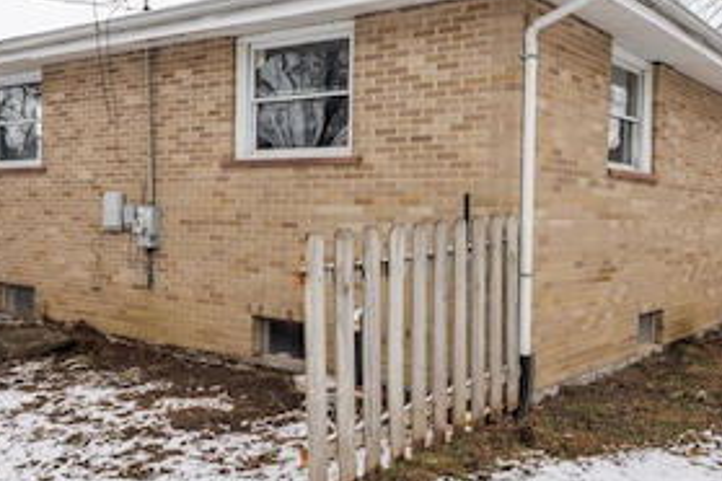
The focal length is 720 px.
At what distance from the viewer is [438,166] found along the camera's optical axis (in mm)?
5528

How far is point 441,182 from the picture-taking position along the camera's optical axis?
217 inches

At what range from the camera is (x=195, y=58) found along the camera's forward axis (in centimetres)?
658

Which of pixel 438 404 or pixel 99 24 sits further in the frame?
pixel 99 24

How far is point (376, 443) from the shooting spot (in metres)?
3.97

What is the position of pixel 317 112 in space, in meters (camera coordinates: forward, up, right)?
(6.20, 1.10, -0.41)

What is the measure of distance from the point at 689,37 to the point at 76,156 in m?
5.95

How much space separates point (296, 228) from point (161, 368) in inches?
70.9

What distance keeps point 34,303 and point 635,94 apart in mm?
6790

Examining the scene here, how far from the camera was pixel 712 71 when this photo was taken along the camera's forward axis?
321 inches

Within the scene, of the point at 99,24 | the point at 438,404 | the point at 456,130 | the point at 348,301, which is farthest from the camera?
the point at 99,24

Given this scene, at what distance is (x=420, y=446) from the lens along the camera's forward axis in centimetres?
443

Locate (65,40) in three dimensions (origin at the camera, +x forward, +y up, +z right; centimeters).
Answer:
(691, 205, -301)

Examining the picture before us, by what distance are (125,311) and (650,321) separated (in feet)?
17.9

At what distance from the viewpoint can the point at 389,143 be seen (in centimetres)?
573

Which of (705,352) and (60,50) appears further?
(705,352)

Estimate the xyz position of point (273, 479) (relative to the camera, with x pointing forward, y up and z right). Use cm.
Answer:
(394, -131, -50)

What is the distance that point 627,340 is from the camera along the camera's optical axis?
24.0 ft

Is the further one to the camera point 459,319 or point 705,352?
point 705,352

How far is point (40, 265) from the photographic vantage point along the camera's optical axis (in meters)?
7.77

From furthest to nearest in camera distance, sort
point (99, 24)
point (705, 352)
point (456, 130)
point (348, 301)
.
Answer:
point (705, 352)
point (99, 24)
point (456, 130)
point (348, 301)

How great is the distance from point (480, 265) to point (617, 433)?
1.56m

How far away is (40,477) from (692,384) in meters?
5.59
